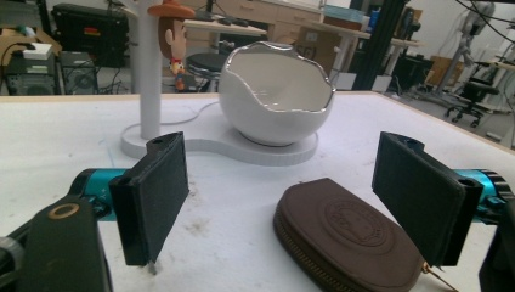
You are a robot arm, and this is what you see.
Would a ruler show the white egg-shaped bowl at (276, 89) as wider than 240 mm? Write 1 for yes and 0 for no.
0
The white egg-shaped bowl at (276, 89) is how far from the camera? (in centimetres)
36.3 cm.
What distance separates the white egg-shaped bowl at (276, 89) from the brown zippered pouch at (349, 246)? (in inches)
9.3 in.
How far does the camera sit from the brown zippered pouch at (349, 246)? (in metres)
0.181 m.
